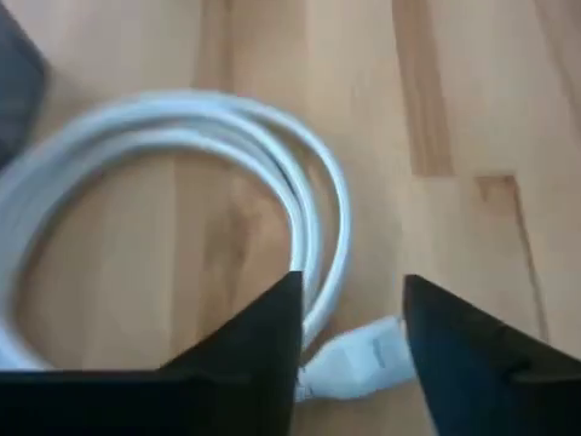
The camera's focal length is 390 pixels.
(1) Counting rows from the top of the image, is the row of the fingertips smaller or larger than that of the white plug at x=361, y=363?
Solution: The row number is smaller for the fingertips.
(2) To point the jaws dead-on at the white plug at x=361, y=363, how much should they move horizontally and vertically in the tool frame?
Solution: Shift 0.4 centimeters to the right and 3.4 centimeters down.
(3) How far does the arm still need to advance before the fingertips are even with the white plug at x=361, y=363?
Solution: 1.1 centimeters ahead.
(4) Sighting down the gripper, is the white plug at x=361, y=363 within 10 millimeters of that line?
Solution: Nope.
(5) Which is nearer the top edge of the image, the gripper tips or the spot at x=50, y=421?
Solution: The gripper tips are nearer the top of the image than the spot at x=50, y=421.
